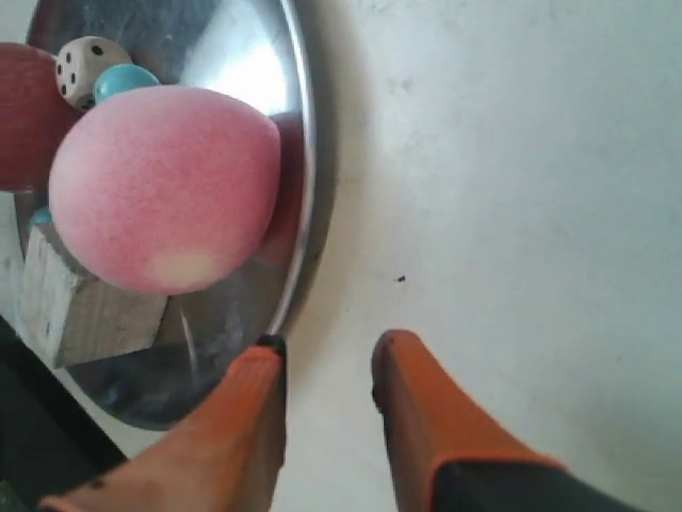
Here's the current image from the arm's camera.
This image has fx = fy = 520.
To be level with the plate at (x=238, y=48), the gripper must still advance 0.147 metres.
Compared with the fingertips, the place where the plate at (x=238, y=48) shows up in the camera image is higher.
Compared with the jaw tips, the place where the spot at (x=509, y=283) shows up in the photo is higher.
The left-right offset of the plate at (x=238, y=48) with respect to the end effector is 0.043 metres left.
